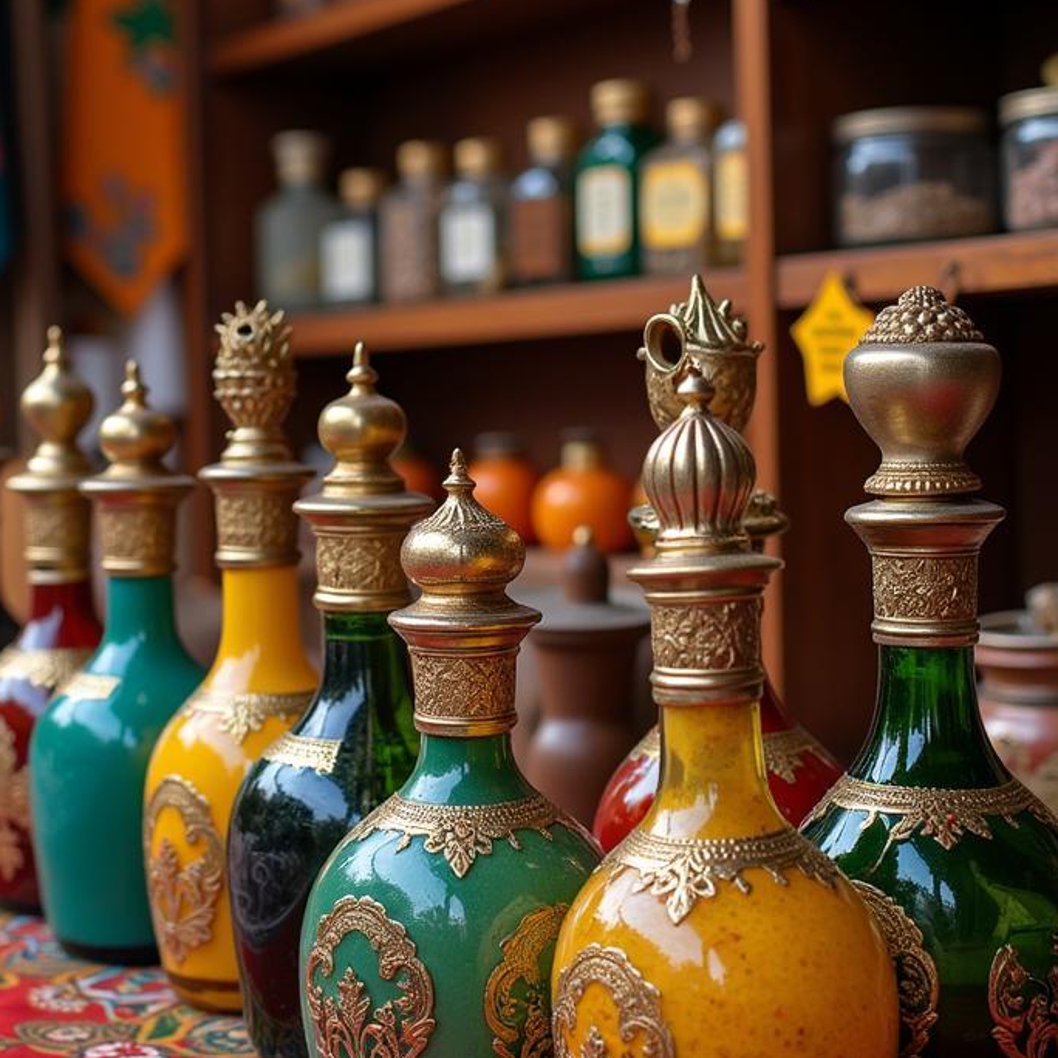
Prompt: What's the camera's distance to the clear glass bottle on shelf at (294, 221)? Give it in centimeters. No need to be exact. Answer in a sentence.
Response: Seen from the camera, the clear glass bottle on shelf at (294, 221) lies at a depth of 216 cm.

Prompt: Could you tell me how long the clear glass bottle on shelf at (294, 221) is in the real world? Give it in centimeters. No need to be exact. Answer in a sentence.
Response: The estimate for the length of the clear glass bottle on shelf at (294, 221) is 13 cm.

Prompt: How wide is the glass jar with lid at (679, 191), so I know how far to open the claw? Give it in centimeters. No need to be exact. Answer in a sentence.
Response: The true width of the glass jar with lid at (679, 191) is 4 cm.

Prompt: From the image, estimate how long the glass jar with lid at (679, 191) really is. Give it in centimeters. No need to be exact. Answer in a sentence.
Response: Tip to tip, the glass jar with lid at (679, 191) measures about 11 cm.

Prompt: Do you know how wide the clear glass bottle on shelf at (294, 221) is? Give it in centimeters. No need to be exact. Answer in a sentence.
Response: The width of the clear glass bottle on shelf at (294, 221) is 5 cm.

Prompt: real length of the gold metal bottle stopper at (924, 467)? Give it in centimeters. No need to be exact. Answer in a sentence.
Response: Along its longest axis, the gold metal bottle stopper at (924, 467) measures 10 cm.

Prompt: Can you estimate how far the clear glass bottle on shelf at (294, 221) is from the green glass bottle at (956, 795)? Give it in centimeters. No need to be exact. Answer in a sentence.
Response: A string stretched from the green glass bottle at (956, 795) to the clear glass bottle on shelf at (294, 221) would measure 142 cm.

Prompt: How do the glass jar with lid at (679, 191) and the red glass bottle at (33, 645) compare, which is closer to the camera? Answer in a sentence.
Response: Of the two, the glass jar with lid at (679, 191) and the red glass bottle at (33, 645), the one nearest the camera is the red glass bottle.

